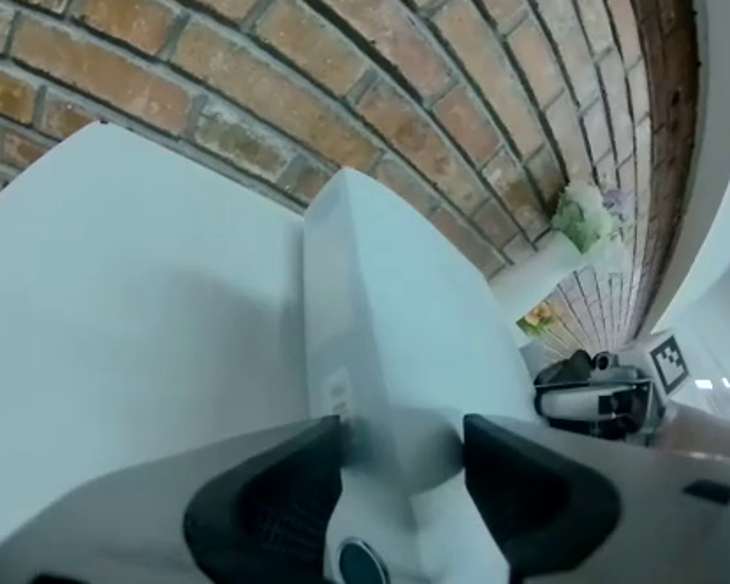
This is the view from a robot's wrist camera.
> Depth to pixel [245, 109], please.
225mm
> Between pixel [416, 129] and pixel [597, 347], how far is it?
2172mm
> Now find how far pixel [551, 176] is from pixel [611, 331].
1736mm
